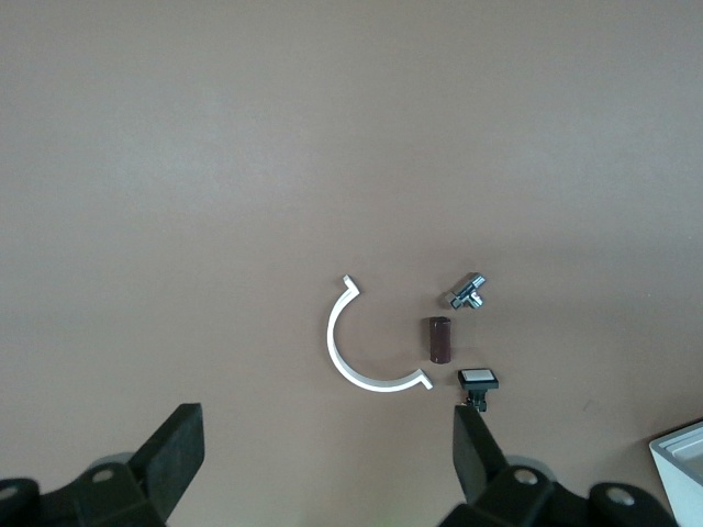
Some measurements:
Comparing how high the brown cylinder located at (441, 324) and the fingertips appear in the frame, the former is higher.
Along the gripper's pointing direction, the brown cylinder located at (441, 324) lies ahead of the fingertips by 42 centimeters.
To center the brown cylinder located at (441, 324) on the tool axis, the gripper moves 13 centimeters to the right and 5 centimeters down.
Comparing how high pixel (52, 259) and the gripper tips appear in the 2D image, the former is higher.
